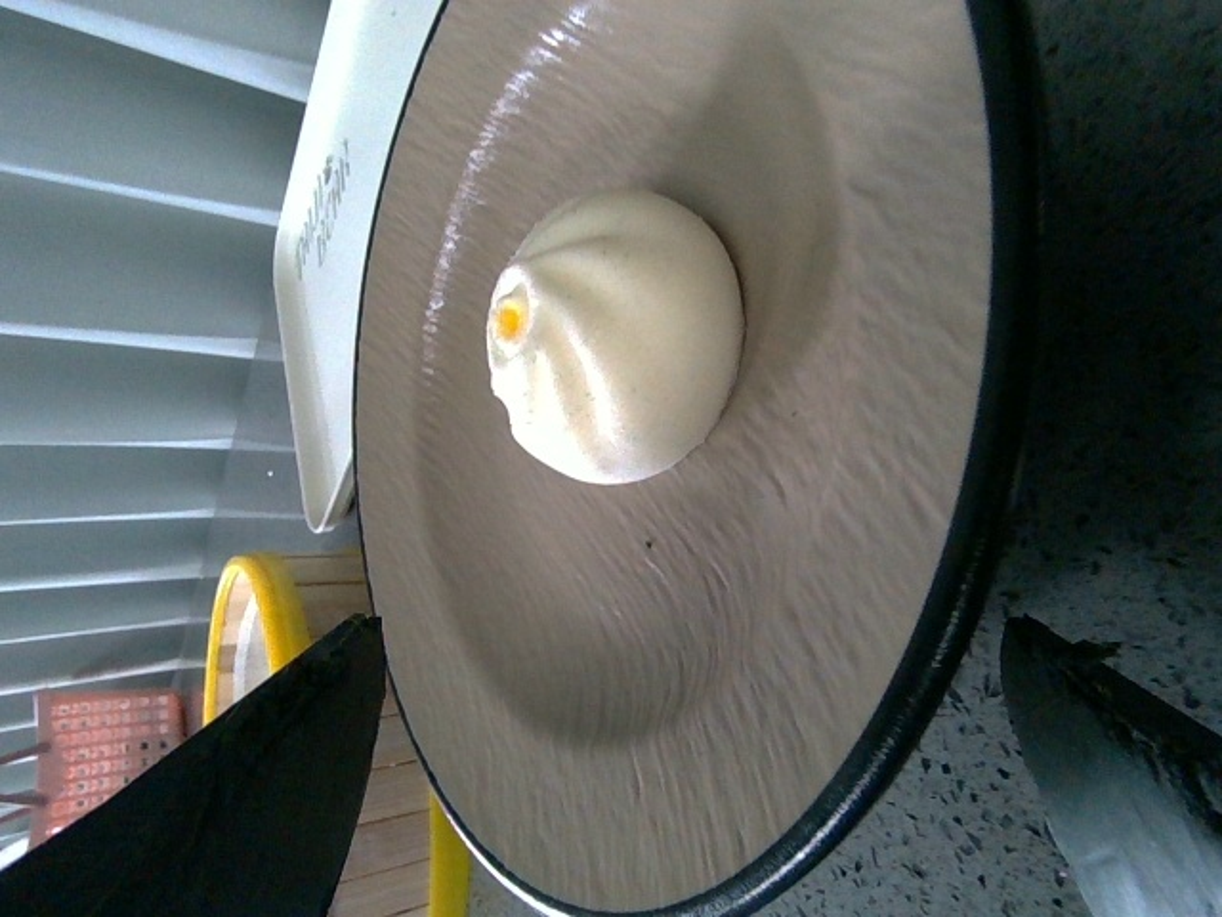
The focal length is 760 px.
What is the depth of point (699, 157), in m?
0.16
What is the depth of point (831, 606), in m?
0.10
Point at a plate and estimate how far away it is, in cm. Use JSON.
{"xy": [802, 575], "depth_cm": 11.0}
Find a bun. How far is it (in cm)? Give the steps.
Location: (615, 339)
Edge pixels: (615, 193), (615, 484)
Span in pixels = 484 - 193 = 291 px
True span ≈ 5.5 cm
Depth = focal length · true span / span in pixels = 760 · 5.5 / 291 = 14.4 cm
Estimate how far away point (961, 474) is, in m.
0.08
